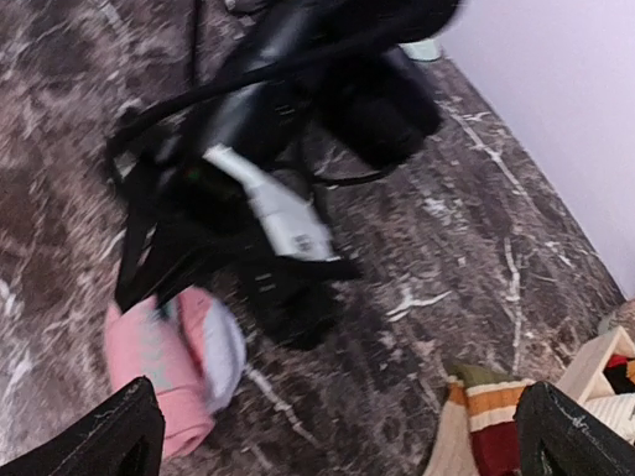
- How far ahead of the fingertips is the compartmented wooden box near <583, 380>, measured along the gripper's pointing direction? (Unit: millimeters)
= 143
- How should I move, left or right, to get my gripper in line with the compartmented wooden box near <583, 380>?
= right
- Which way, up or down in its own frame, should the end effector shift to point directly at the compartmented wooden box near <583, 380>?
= down
